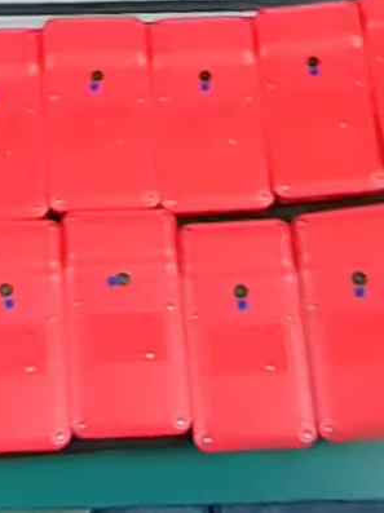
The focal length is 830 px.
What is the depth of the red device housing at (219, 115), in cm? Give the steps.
Opposite edges: (201, 17), (218, 212)
Real size ≈ 11.0 cm
Size in the image = sqrt((218 - 201)^2 + (212 - 17)^2) = 196 px
Distance = focal length * real size / size in the image = 830 * 11.0 / 196 = 46.6 cm
